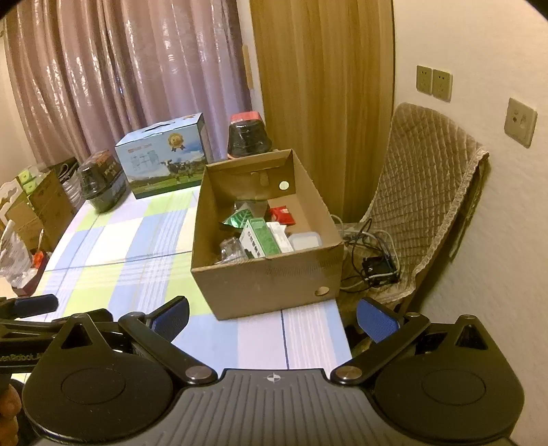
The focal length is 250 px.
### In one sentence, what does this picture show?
A robot gripper's black jaws are in front of a table with a striped or checked cover, on which an open box of small packages stands among other items, with a covered chair, curtains and a wall with switches or sockets around it.

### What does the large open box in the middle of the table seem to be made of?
Brown cardboard

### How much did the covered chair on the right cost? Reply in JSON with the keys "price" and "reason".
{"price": null, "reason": "The photo can't show what the chair cost."}

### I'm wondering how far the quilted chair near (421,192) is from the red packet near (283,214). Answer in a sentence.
Measured point to point, the red packet near (283,214) and the quilted chair near (421,192) are 45.7 centimetres apart.

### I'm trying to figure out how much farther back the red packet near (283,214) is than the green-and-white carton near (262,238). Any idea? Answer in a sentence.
The red packet near (283,214) is farther from the camera than the green-and-white carton near (262,238) by 17.6 centimetres.

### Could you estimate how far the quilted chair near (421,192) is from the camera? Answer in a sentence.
Relative to the camera, the quilted chair near (421,192) sits at a depth of 68.9 centimetres.

